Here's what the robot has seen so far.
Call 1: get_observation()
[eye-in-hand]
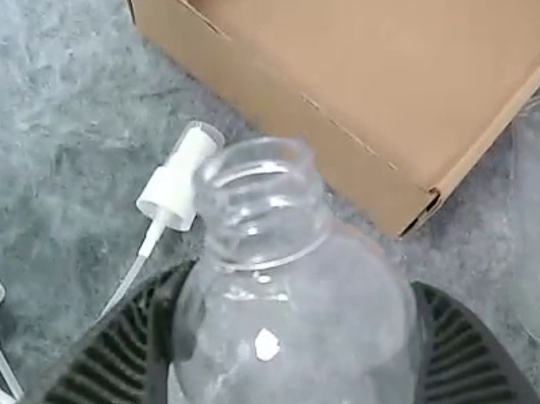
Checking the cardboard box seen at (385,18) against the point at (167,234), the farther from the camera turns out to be the cardboard box seen at (385,18).
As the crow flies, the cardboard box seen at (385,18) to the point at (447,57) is 3.6 centimetres.
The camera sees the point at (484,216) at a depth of 25.8 centimetres.
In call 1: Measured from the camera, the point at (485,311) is 24.5 centimetres away.
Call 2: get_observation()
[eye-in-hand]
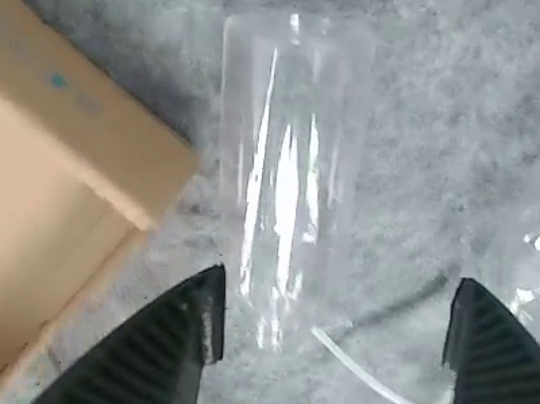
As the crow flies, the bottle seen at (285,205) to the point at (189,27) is 7.0 centimetres.
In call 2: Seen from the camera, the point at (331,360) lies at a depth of 24.6 centimetres.
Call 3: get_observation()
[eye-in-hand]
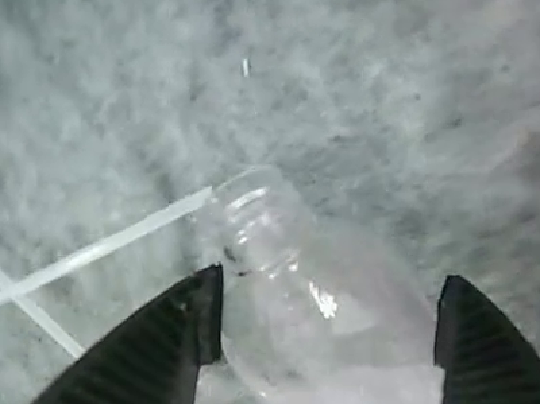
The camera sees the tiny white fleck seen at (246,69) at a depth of 12.5 centimetres.
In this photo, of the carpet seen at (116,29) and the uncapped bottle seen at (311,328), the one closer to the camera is the carpet.
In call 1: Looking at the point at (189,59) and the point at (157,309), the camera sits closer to the point at (157,309).
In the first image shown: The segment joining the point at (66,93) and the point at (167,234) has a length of 7.9 centimetres.
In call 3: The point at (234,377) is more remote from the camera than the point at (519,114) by 4.9 centimetres.
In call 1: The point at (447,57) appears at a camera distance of 28.6 centimetres.
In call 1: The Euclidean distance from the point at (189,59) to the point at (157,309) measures 16.9 centimetres.
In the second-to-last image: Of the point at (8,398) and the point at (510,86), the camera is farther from the point at (8,398).
